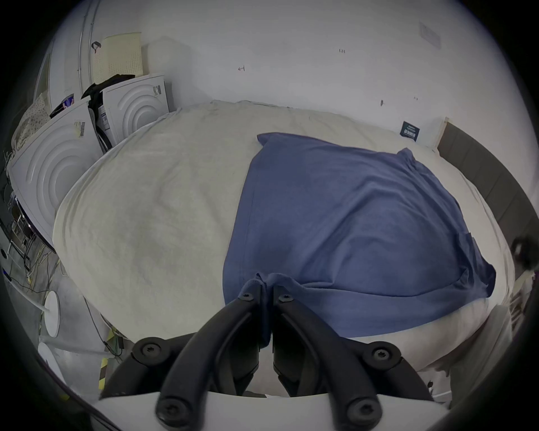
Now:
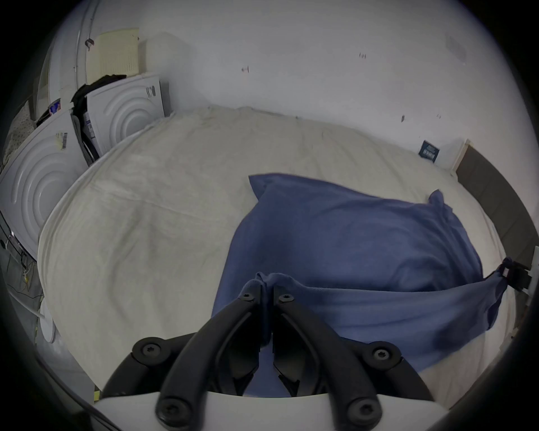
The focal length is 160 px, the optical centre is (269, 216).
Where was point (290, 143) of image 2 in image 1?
[284, 121]
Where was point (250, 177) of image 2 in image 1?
[257, 135]
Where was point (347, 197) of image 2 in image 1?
[324, 143]
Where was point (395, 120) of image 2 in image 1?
[374, 104]
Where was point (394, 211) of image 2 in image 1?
[362, 153]
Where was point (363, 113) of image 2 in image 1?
[345, 100]
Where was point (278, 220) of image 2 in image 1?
[279, 151]
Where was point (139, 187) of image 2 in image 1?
[172, 148]
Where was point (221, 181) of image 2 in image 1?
[238, 139]
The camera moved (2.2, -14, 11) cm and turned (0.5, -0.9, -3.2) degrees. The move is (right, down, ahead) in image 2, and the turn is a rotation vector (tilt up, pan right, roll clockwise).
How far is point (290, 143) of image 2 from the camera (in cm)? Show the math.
Match in image 1: (284, 121)
Lens distortion: too large to triangulate
Depth by eye ≈ 42.4 cm
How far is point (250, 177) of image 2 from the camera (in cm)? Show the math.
Match in image 1: (257, 135)
Lens distortion: too large to triangulate
Depth by eye ≈ 27.5 cm
